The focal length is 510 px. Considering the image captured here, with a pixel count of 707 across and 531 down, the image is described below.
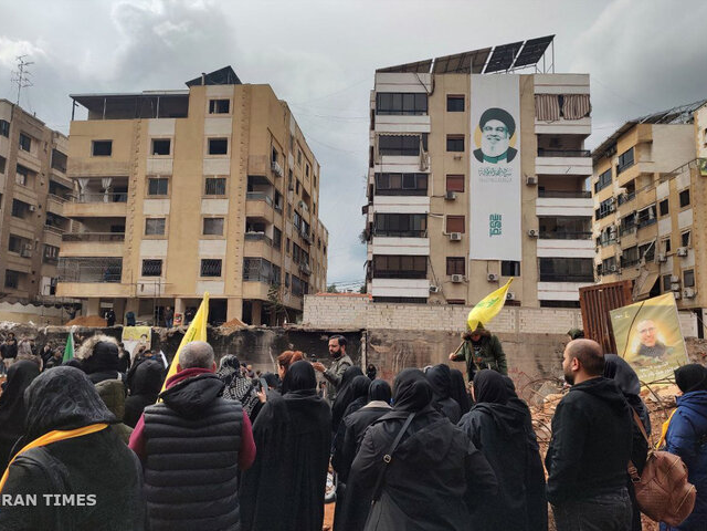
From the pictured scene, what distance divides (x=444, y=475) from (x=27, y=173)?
42447mm

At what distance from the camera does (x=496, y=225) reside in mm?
29764

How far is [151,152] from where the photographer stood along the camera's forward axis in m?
31.6

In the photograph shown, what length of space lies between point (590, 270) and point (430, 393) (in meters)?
29.3

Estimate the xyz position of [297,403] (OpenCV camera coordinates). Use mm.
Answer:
(-427, 1052, 3915)

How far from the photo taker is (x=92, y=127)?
31925 mm

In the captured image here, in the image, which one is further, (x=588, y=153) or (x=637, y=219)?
(x=637, y=219)

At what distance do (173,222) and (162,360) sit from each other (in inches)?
898

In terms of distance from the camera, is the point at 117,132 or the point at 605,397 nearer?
the point at 605,397

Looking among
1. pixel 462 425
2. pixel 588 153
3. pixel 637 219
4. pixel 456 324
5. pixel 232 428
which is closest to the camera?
pixel 232 428

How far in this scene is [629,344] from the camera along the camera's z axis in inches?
388

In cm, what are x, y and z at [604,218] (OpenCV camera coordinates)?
(2034, -380, 4136)

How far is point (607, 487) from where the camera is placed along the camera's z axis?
3186mm

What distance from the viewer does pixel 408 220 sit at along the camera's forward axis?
29946 millimetres

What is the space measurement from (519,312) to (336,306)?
8894 millimetres

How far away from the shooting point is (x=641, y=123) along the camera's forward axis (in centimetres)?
3839

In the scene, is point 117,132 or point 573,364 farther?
point 117,132

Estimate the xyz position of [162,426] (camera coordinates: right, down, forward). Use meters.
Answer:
(-1.08, 0.91, 2.89)

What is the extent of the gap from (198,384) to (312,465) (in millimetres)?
1414

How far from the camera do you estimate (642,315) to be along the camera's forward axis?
9723 millimetres

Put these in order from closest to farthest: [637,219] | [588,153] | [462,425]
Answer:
[462,425], [588,153], [637,219]

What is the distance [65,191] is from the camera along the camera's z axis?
4111 centimetres

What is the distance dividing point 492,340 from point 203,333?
13.5 ft
